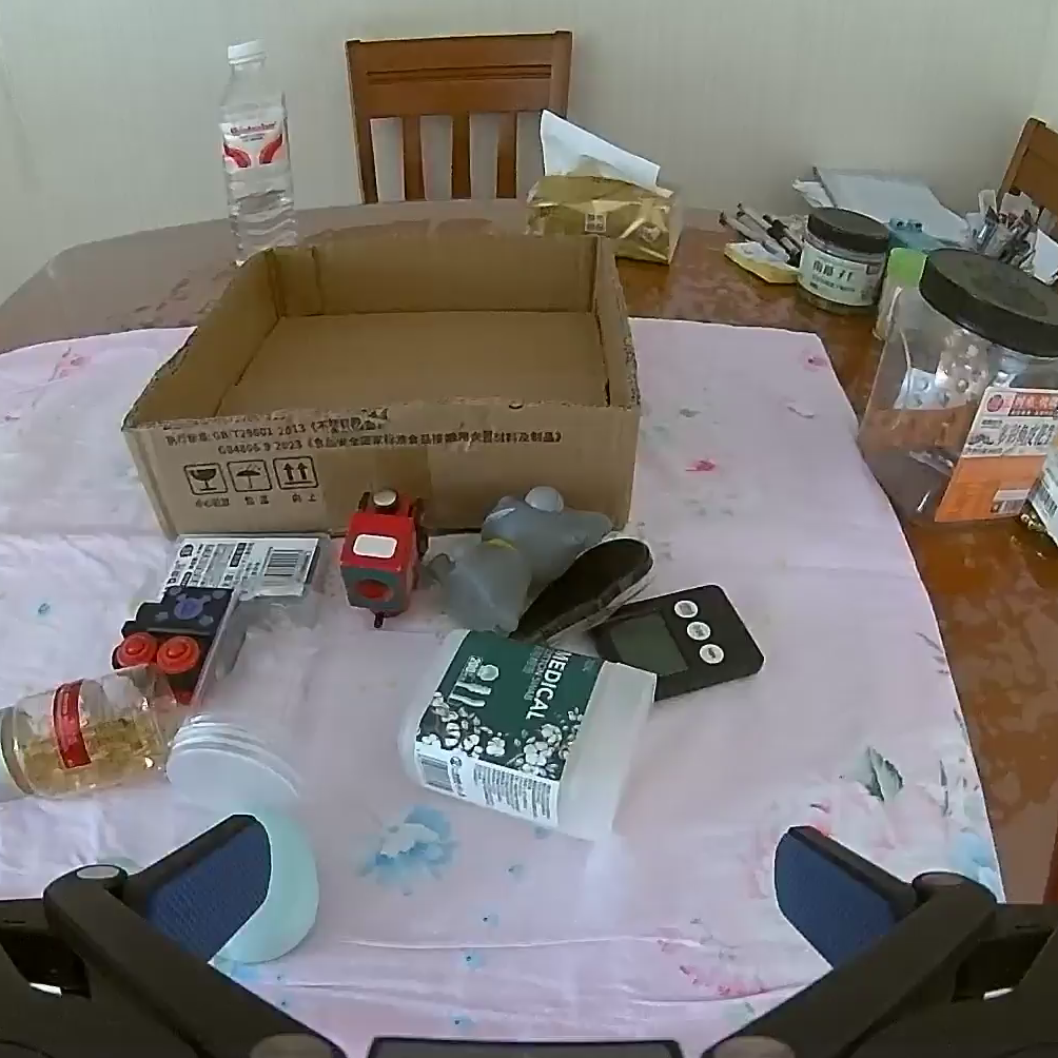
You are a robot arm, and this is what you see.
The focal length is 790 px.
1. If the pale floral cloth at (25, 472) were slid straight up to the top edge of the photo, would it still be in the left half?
Yes.
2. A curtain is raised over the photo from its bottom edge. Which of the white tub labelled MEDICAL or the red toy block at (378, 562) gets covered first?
The white tub labelled MEDICAL.
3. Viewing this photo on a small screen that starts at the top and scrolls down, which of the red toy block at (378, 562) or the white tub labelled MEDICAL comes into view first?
The red toy block.
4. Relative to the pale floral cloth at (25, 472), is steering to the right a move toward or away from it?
Away from.
